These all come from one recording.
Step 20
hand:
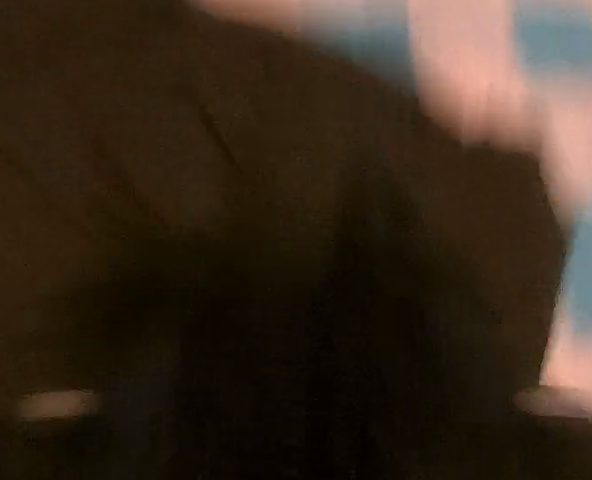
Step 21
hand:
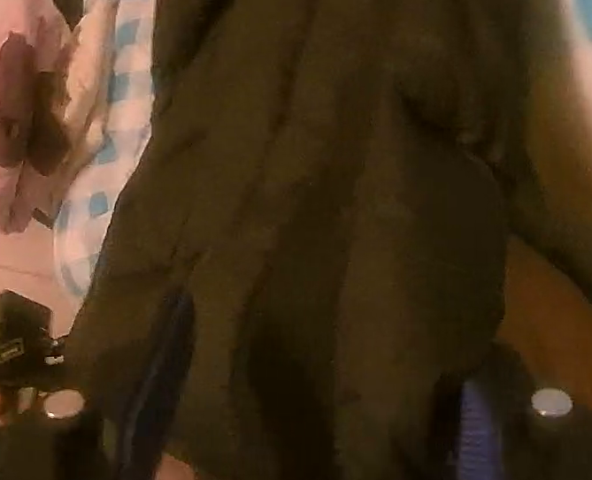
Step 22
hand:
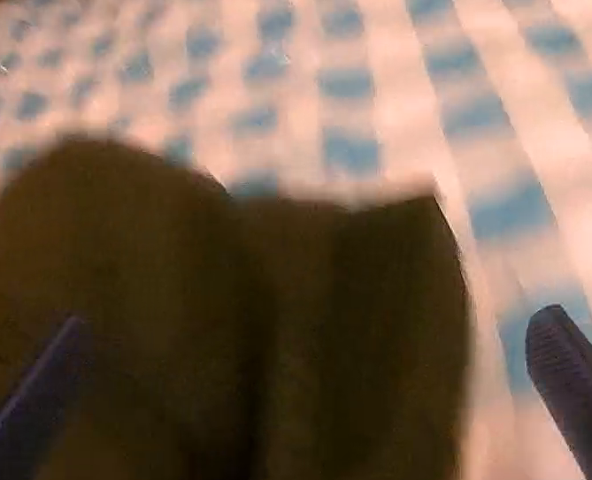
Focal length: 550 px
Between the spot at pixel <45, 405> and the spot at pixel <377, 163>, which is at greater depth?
the spot at pixel <377, 163>

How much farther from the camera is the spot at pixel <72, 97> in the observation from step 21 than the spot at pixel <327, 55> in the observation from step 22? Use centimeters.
27.9 centimetres

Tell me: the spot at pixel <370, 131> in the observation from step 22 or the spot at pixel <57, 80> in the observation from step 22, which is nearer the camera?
the spot at pixel <370, 131> in the observation from step 22

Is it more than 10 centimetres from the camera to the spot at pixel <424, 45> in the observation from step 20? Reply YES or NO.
YES

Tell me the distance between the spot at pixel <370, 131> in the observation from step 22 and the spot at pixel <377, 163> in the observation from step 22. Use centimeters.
approx. 4.8 centimetres

